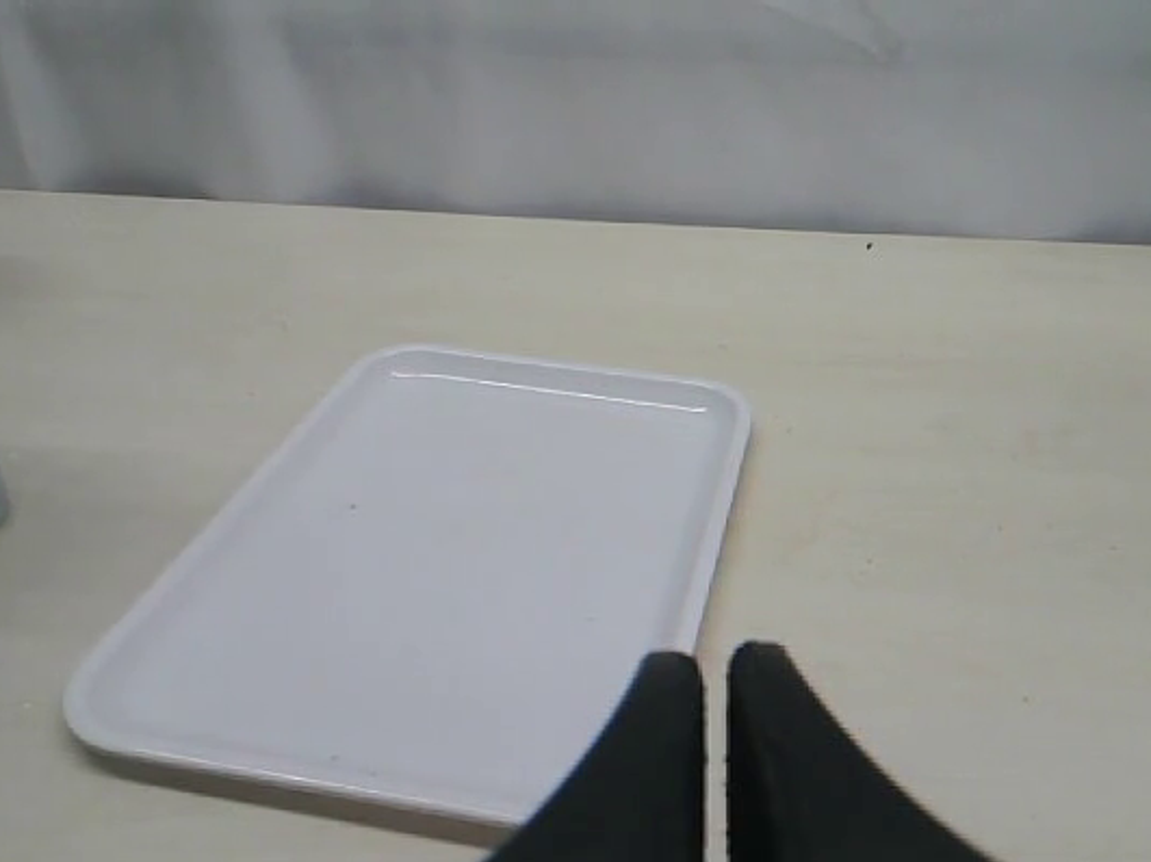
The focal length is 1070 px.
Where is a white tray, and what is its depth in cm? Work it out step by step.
Location: (417, 616)
Endpoints: (205, 532), (698, 621)
Span in pixels = √((698 − 205)² + (621 − 532)²) = 501 px
Actual span ≈ 19.5 cm
Distance = focal length × actual span ÷ span in pixels = 1070 × 19.5 ÷ 501 = 41.6 cm
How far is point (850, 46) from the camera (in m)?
0.618
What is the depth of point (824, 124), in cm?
64.9
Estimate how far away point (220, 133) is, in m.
0.694
